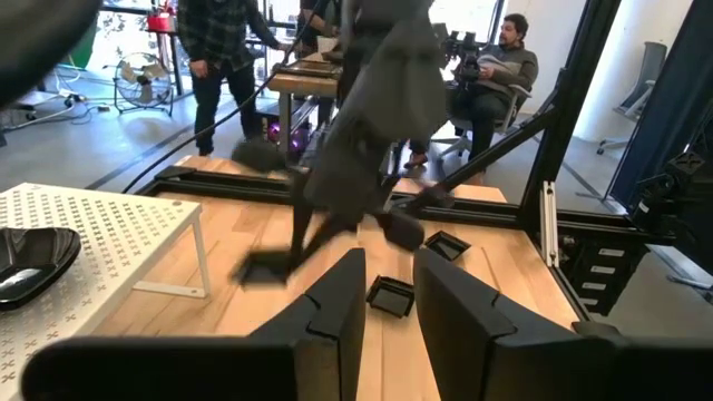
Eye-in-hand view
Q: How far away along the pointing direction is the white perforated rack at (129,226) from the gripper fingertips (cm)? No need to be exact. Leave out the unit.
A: 24
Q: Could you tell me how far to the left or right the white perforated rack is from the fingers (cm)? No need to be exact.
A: left by 25
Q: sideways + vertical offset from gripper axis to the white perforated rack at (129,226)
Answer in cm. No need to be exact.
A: left by 25, then down by 9
